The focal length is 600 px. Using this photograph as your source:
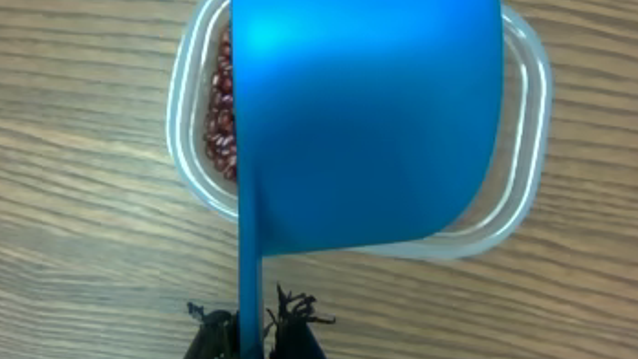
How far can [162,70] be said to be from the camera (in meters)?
0.314

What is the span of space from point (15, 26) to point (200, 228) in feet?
0.491

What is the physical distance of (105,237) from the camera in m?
0.317

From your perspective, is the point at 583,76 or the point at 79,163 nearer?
the point at 79,163

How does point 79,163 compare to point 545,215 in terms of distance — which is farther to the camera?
point 545,215

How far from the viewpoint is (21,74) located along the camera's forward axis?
30.8 cm

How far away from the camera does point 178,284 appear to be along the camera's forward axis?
32.2 cm

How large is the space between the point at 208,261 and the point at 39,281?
0.092 meters

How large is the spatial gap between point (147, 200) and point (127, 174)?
0.70 inches

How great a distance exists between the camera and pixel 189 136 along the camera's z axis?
25.3 centimetres

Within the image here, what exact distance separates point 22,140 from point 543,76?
0.859 ft

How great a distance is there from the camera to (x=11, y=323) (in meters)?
0.316

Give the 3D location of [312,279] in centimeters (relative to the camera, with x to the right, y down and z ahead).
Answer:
(-0.4, 5.3, 32.8)

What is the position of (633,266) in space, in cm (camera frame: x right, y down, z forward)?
(17.1, 4.7, 34.3)

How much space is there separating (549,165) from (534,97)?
0.087 meters

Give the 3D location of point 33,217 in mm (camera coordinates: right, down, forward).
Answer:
(-155, 21, 313)

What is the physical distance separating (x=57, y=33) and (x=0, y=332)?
0.541ft

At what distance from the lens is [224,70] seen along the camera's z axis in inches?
10.66

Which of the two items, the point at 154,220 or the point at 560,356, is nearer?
the point at 154,220

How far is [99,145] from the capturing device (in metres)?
0.314

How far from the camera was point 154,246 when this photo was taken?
320 mm
